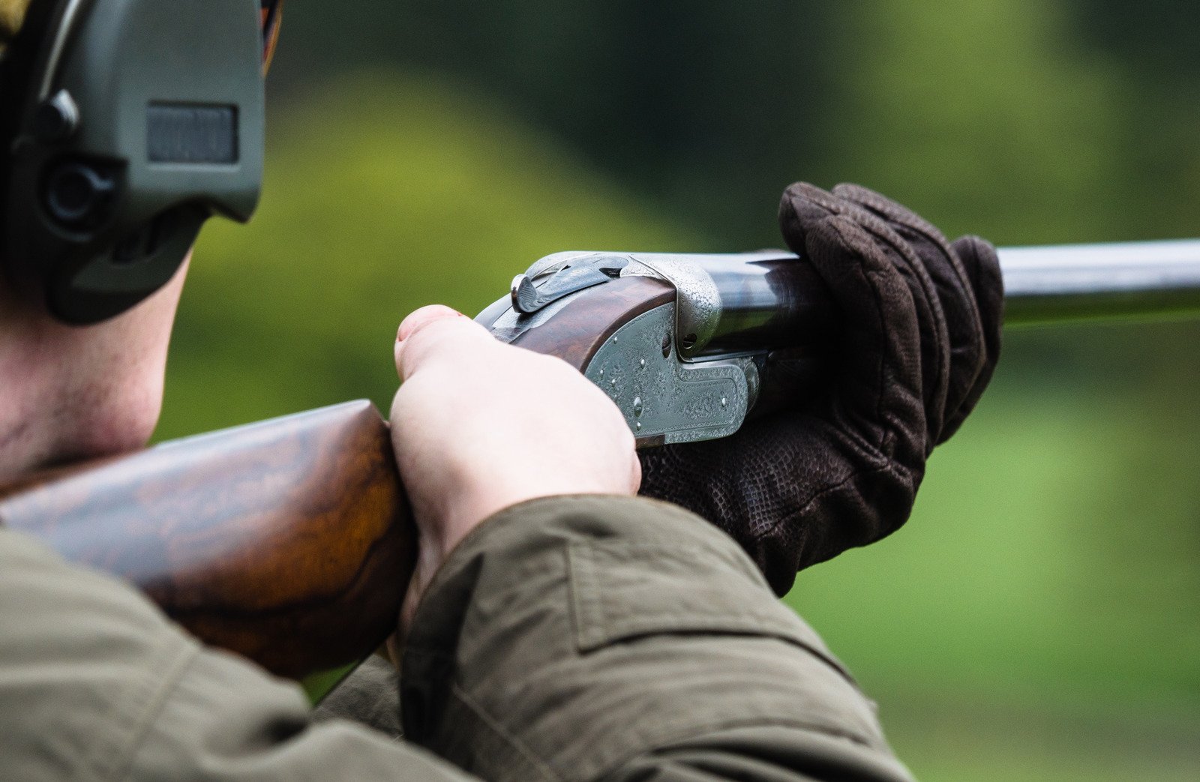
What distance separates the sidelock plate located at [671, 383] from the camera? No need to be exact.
65 cm

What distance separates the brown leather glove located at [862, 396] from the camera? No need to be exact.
71 cm

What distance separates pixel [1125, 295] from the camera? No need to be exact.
79 cm

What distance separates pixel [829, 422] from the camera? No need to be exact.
71 cm

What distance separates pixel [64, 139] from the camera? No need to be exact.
45 cm

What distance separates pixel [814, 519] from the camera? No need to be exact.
70 cm

